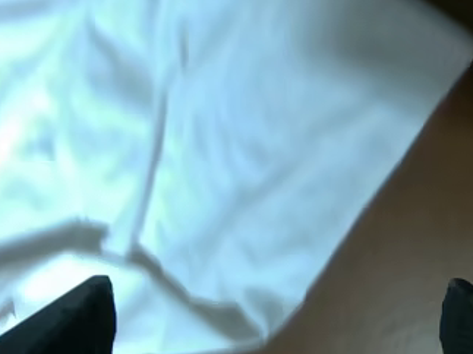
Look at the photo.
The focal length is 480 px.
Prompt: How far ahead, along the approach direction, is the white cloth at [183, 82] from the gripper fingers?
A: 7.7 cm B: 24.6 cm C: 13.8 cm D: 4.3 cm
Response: C: 13.8 cm

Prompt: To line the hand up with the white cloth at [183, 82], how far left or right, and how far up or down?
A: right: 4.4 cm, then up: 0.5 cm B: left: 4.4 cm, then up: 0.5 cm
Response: B: left: 4.4 cm, then up: 0.5 cm

